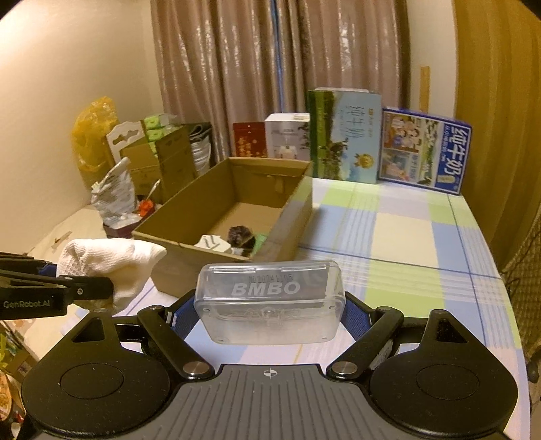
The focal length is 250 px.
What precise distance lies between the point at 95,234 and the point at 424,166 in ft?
4.843

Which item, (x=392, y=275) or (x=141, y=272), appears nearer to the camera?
(x=141, y=272)

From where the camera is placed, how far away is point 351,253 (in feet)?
1.542

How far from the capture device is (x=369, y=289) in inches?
15.52

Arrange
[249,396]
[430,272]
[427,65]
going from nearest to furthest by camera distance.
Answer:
[249,396]
[430,272]
[427,65]

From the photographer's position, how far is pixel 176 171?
1358 millimetres

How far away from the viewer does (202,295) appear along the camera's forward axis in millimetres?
113

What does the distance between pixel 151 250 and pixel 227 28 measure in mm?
1752

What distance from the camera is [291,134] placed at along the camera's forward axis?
0.691 metres

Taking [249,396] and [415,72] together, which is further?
[415,72]

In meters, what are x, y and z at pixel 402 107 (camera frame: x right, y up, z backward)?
(0.817, 0.779, -1.261)

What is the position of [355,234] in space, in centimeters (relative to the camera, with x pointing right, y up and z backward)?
(18.3, -0.2, -51.8)

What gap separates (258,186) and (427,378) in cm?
58.7

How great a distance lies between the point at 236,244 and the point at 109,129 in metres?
1.370

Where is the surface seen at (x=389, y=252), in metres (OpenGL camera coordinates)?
(0.236, -0.037, -0.462)

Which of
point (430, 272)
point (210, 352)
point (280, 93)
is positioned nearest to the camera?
point (210, 352)

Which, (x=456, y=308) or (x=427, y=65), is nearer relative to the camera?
(x=456, y=308)

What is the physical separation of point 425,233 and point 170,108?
2.002 metres

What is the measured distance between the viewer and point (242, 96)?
1553 millimetres

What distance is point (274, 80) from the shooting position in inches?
55.55

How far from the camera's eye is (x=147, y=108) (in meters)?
1.714

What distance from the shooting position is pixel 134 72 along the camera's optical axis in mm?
1464

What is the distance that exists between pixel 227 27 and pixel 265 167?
56.31 inches
